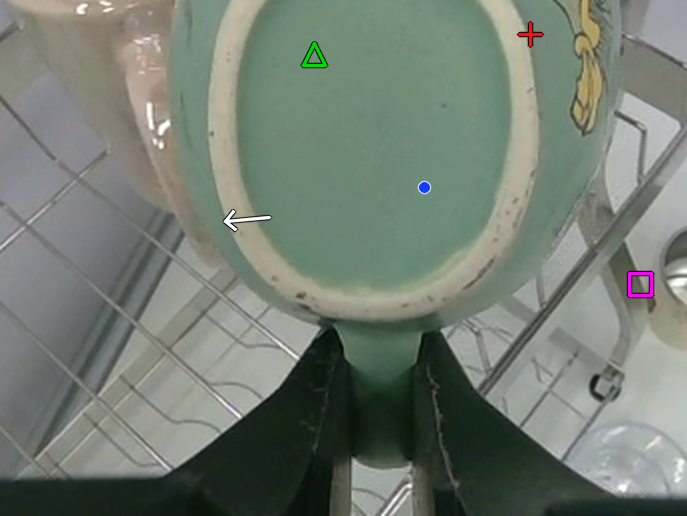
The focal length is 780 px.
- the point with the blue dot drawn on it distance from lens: 10 centimeters
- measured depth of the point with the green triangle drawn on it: 9 centimeters
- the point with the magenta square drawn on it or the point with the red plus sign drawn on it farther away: The point with the magenta square drawn on it
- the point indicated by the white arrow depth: 10 centimeters
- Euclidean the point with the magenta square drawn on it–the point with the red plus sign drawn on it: 39 centimeters
